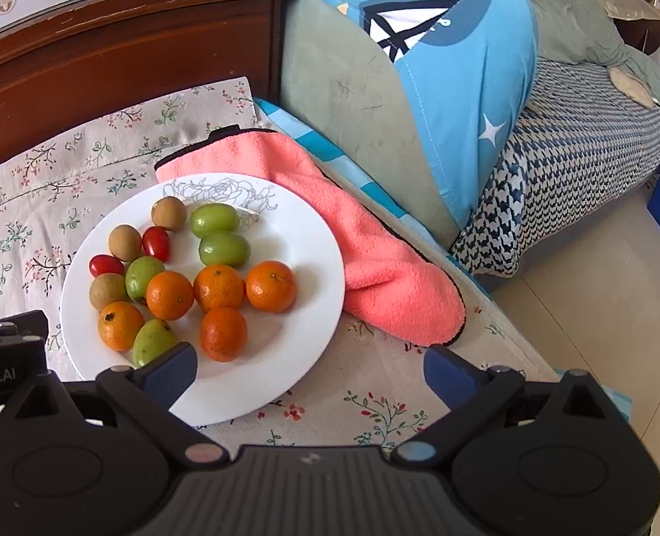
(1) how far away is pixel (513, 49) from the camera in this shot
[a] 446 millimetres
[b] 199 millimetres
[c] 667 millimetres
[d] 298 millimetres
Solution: b
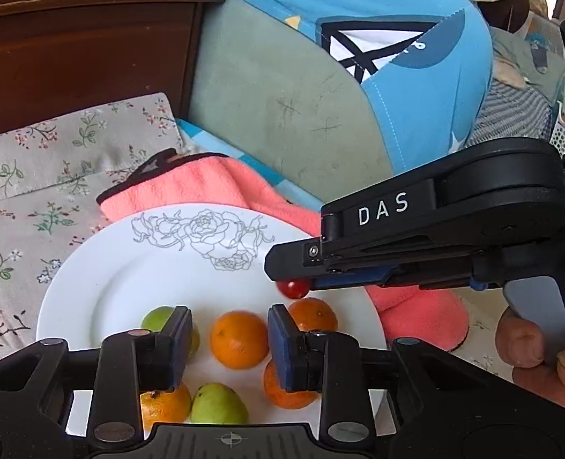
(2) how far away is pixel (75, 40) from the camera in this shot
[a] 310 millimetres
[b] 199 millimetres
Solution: a
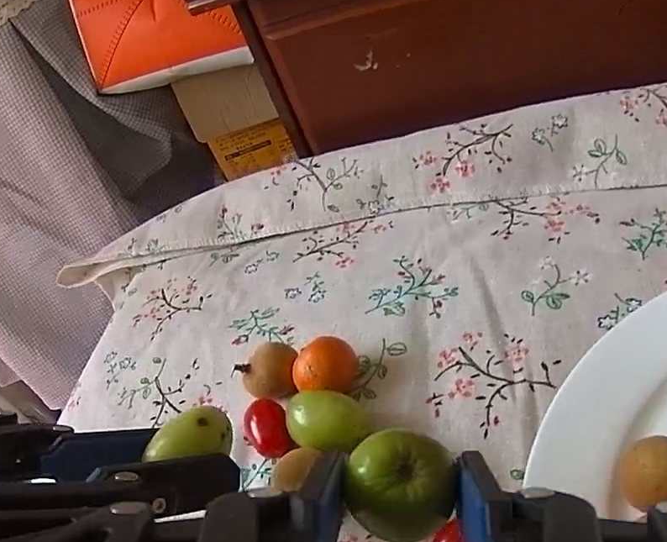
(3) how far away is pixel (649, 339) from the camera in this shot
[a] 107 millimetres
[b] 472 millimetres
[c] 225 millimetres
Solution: c
